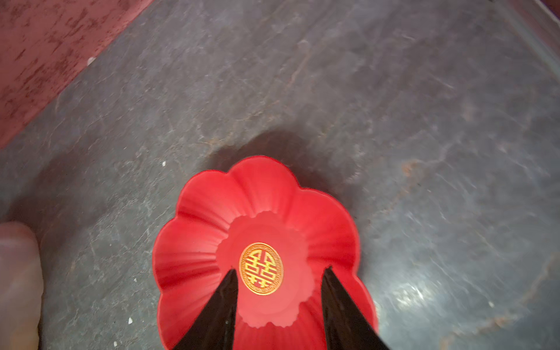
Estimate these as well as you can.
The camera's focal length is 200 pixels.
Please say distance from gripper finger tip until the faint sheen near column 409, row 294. 18.8 centimeters
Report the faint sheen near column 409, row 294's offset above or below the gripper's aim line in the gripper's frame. down: 11.1 centimeters
